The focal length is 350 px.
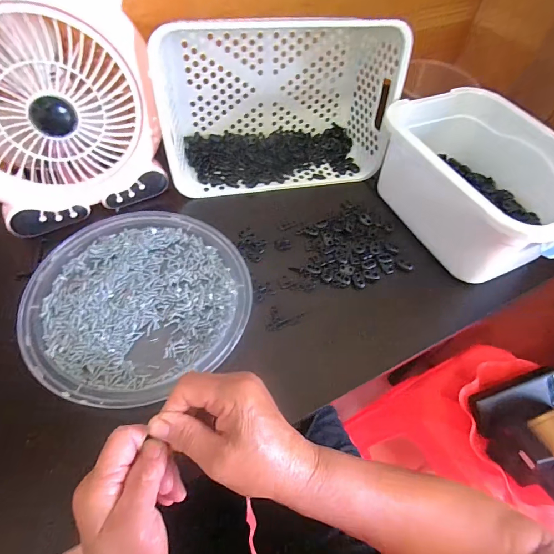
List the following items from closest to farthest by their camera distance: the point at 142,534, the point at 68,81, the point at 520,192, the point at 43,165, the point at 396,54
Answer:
the point at 142,534 < the point at 68,81 < the point at 43,165 < the point at 396,54 < the point at 520,192

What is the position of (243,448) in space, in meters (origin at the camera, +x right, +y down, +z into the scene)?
(-0.023, 0.118, 0.242)

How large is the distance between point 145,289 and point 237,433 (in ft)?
0.736

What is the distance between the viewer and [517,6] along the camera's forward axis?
0.725 metres

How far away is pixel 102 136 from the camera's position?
41.5 centimetres

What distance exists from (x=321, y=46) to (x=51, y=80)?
1.167 feet

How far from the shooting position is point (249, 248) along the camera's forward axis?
1.502 ft

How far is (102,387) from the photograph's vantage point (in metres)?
0.343

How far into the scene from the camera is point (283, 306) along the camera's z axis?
41.4 centimetres

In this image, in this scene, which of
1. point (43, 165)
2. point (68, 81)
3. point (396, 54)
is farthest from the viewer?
point (396, 54)

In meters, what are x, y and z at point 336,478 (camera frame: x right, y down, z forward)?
(0.045, 0.153, 0.268)

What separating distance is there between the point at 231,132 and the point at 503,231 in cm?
41.1

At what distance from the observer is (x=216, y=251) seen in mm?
443

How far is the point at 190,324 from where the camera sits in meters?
0.388

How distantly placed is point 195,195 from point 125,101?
143mm

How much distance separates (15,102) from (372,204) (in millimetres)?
437

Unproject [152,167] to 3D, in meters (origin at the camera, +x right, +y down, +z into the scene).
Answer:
(-0.166, -0.146, 0.474)

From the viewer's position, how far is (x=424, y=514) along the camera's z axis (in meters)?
0.275

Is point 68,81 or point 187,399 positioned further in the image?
point 68,81

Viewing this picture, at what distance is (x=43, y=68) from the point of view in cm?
34.7

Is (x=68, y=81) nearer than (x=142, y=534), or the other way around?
(x=142, y=534)

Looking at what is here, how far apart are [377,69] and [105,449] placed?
21.62 inches

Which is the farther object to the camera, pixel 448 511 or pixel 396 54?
pixel 396 54
